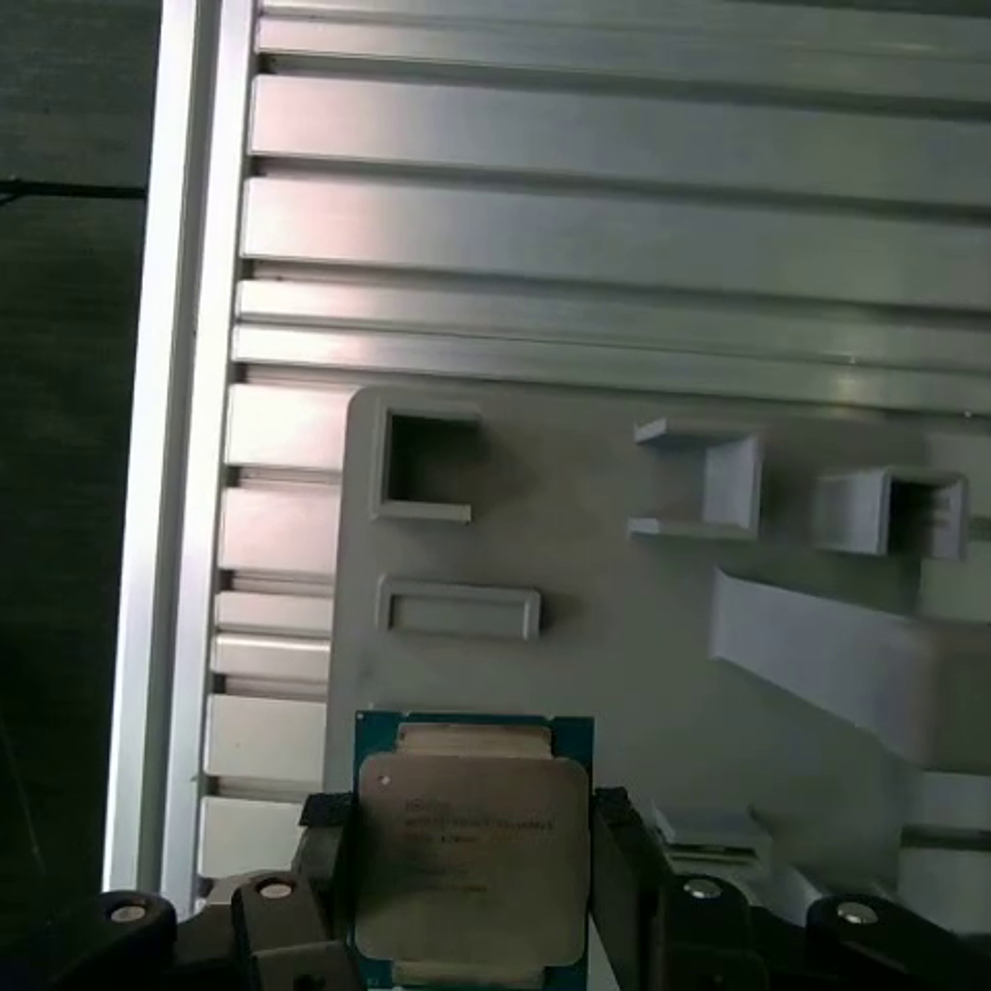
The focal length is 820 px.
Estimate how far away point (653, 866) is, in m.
0.12
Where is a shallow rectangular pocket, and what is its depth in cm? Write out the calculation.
Position in the image: (459, 610)
Edges: (379, 603), (539, 617)
Span in the image = sqrt((539 - 379)^2 + (617 - 603)^2) = 161 px
Real span ≈ 5.8 cm
Depth = focal length * real span / span in the image = 820 * 5.8 / 161 = 29.5 cm
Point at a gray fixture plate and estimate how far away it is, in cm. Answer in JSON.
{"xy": [632, 641], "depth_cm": 30.5}
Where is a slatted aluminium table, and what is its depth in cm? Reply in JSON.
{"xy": [593, 228], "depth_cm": 31.2}
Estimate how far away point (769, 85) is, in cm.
31.1
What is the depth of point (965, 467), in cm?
31.0
